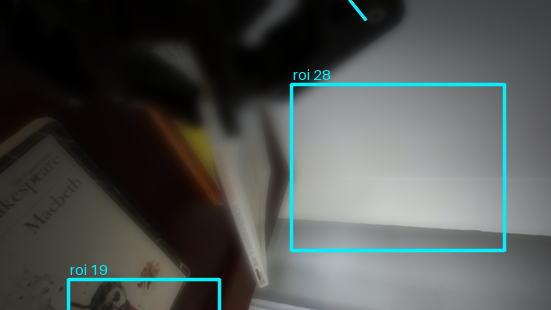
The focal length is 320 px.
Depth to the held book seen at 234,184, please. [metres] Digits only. 0.172
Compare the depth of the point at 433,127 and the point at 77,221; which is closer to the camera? point at 77,221
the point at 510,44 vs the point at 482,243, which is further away point at 482,243
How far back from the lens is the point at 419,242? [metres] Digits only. 1.393
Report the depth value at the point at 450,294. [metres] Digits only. 1.204
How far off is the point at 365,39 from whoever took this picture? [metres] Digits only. 0.091
